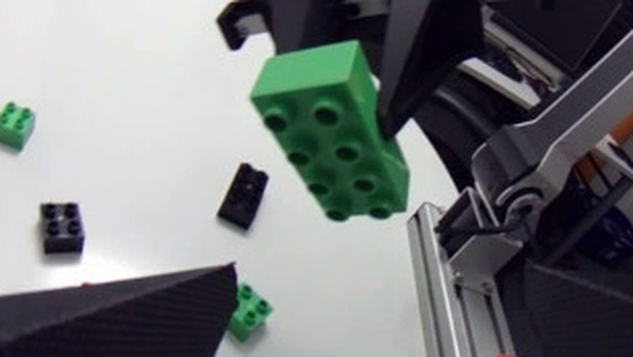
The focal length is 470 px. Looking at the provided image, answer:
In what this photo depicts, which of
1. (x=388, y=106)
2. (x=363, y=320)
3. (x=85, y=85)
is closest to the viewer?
(x=388, y=106)

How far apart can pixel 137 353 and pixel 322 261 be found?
364mm

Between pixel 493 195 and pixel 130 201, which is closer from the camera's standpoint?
pixel 130 201

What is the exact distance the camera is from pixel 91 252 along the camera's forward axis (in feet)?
1.04

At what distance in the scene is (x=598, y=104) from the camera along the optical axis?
0.36 m

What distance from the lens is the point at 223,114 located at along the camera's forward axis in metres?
0.52

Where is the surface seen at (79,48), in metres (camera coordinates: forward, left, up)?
(0.474, 0.276, 0.143)

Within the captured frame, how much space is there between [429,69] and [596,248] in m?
2.80

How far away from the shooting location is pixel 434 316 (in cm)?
41.8

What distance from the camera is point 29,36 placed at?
44.2cm

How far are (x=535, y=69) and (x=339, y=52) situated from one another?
2.11m

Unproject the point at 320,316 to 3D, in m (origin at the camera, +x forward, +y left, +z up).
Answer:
(0.379, -0.002, -0.115)

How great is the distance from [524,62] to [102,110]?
1.95 metres

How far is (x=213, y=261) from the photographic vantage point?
1.217ft

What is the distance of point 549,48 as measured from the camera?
1.77 metres

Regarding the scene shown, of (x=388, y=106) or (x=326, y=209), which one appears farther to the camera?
(x=326, y=209)

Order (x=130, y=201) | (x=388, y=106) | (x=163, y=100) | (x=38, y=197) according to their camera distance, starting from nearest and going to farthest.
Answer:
(x=388, y=106), (x=38, y=197), (x=130, y=201), (x=163, y=100)

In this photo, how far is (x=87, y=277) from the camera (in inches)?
11.80

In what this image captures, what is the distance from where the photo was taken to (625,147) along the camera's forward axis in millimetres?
2546

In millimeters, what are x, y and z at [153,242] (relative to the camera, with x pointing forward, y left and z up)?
(353, 130, -51)

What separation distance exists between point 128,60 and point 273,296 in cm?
32.3

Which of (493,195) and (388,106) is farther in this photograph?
(493,195)

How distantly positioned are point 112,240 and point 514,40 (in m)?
2.14
